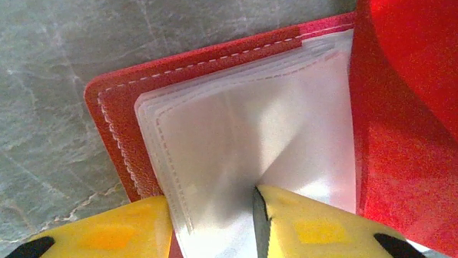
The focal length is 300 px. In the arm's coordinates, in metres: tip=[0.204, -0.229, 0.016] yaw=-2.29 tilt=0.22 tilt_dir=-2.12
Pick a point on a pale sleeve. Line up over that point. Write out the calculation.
Pale sleeve: at (258, 135)
Spot straight below the gripper: (212, 201)
Error right in the picture ≈ 0.012 m
Error up in the picture ≈ 0.025 m
Picture right, in the arm's axes = (cos(yaw), sin(yaw)) = (cos(-2.29), sin(-2.29)) = (-0.659, -0.752)
Picture up, in the arm's axes = (-sin(yaw), cos(yaw)) = (0.752, -0.659)
Move = error right * picture right + error up * picture up = 0.012 * (-0.659, -0.752) + 0.025 * (0.752, -0.659) = (0.011, -0.025) m
New position = tip + move = (0.204, -0.229) + (0.011, -0.025) = (0.215, -0.254) m
Distance to move = sqrt(0.011^2 + (-0.025)^2) = 0.027 m
Lined up to begin with (within 0.02 m)? 0.027 >= 0.02, so no
